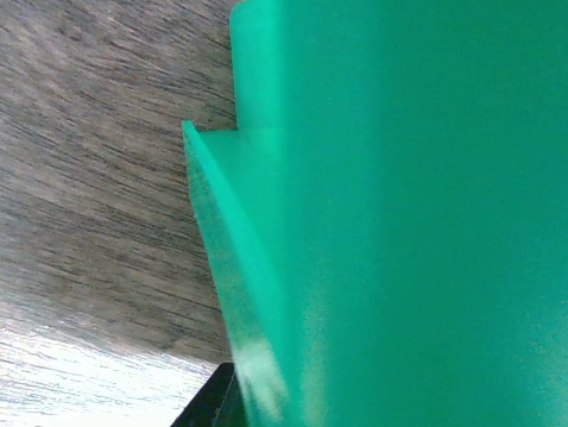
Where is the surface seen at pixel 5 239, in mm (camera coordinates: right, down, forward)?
(-50, 5, 84)

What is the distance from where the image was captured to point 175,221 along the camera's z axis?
0.297 ft

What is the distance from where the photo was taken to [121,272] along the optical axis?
0.299 feet

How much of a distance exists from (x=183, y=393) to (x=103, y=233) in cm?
4.1

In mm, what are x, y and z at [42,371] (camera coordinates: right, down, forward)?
(-49, 32, 93)

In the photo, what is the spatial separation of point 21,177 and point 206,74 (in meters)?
0.037

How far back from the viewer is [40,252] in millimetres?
86

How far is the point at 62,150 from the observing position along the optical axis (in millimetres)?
81

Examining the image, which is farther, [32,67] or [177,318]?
[177,318]

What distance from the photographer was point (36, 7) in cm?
7.4

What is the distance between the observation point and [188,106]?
0.085 metres

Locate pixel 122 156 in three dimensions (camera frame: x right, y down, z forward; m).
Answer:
(-0.029, -0.010, 0.084)

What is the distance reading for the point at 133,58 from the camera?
0.262 feet

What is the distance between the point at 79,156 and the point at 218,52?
0.031 m

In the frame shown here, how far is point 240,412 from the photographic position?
0.248 ft

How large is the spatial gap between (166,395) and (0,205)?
2.06 inches

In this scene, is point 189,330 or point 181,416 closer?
point 181,416

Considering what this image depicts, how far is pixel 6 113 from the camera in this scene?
0.254 ft

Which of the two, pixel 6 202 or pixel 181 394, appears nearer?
pixel 6 202

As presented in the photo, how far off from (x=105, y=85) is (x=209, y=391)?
5.4 centimetres
